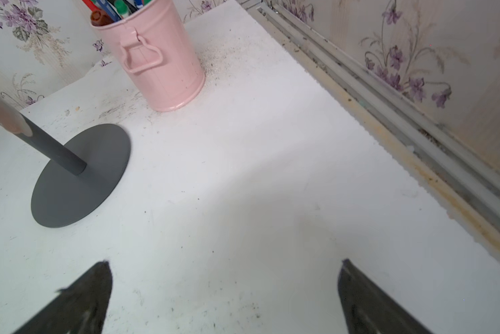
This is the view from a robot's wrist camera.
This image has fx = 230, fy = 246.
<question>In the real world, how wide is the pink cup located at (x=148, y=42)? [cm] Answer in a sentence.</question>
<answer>The pink cup located at (x=148, y=42) is approximately 8.3 centimeters in width.</answer>
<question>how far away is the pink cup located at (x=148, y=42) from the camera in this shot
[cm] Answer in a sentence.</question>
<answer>The pink cup located at (x=148, y=42) has a depth from the camera of 23.8 centimeters.</answer>
